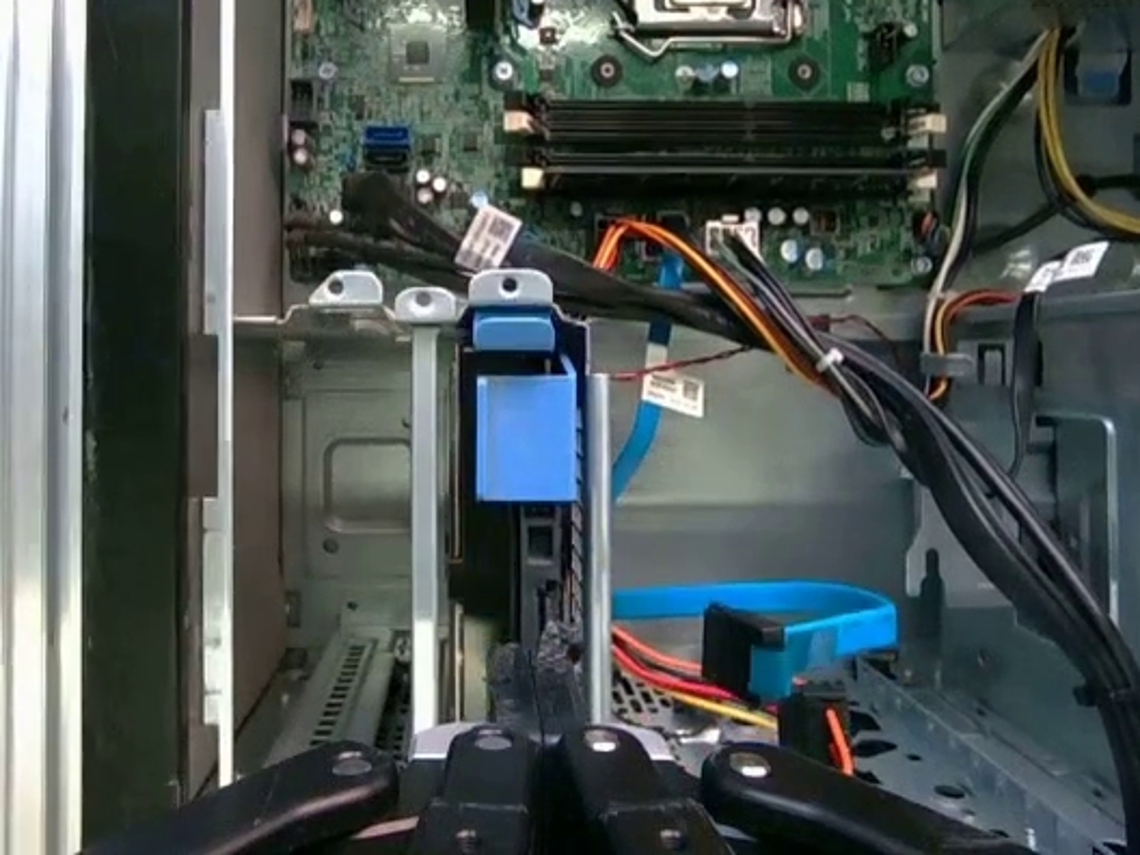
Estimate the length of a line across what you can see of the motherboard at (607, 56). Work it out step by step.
True size ≈ 24.2 cm
Edges: (290, 56), (931, 56)
Apparent size = 931 − 290 = 641 px
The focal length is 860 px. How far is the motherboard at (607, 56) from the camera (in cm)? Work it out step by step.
Depth = focal length × true size ÷ apparent size = 860 × 24.2 ÷ 641 = 32.5 cm
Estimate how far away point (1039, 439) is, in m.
0.321
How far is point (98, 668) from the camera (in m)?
0.159
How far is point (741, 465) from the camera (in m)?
0.335
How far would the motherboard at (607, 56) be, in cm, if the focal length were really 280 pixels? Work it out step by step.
Depth = focal length × true size ÷ apparent size = 280 × 24.2 ÷ 641 = 10.6 cm
